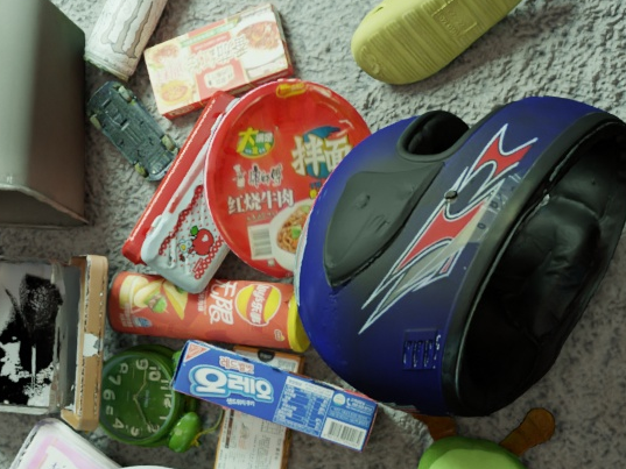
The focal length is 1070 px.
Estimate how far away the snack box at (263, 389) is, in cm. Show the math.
Edge pixels: (179, 363), (372, 427)
Actual size ~ 20.8 cm
Apparent size = sqrt((372 - 179)**2 + (427 - 363)**2) = 203 px
Distance = focal length * actual size / apparent size = 1070 * 20.8 / 203 = 109.6 cm
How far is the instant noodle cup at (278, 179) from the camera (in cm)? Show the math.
Edge pixels: (323, 85), (231, 252)
Actual size ~ 19.2 cm
Apparent size = sqrt((323 - 231)**2 + (252 - 85)**2) = 191 px
Distance = focal length * actual size / apparent size = 1070 * 19.2 / 191 = 107.6 cm
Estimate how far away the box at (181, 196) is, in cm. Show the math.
Edge pixels: (235, 97), (137, 263)
Actual size ~ 20.2 cm
Apparent size = sqrt((235 - 137)**2 + (263 - 97)**2) = 193 px
Distance = focal length * actual size / apparent size = 1070 * 20.2 / 193 = 112.0 cm
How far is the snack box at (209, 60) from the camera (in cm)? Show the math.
Edge pixels: (150, 85), (286, 35)
Actual size ~ 15.5 cm
Apparent size = sqrt((286 - 150)**2 + (85 - 35)**2) = 145 px
Distance = focal length * actual size / apparent size = 1070 * 15.5 / 145 = 114.4 cm
